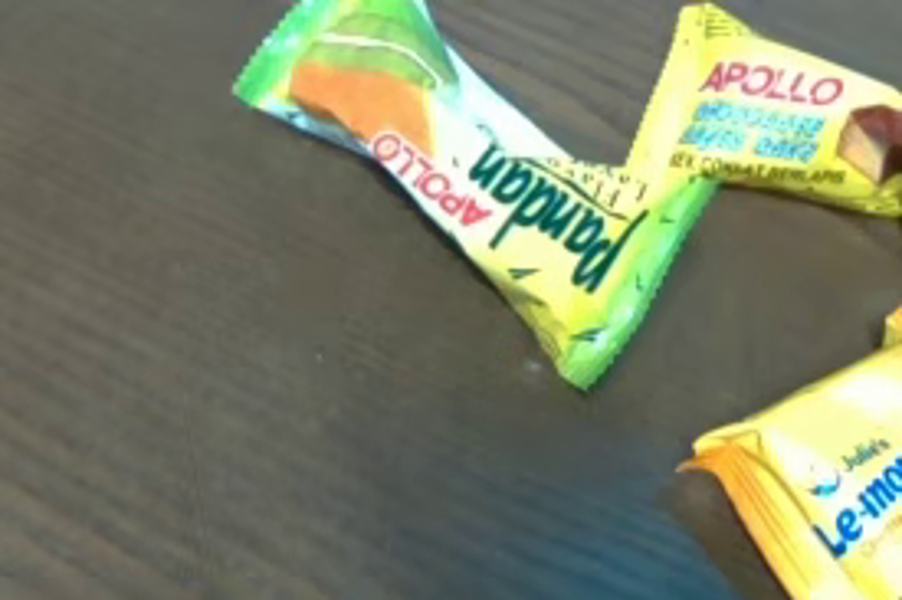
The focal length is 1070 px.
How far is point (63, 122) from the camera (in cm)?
27.5
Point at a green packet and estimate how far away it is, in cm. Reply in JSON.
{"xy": [569, 227], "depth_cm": 24.0}
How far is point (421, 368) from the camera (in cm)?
24.7
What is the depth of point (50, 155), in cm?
26.8
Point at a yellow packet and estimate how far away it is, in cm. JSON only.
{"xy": [890, 477], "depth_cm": 21.9}
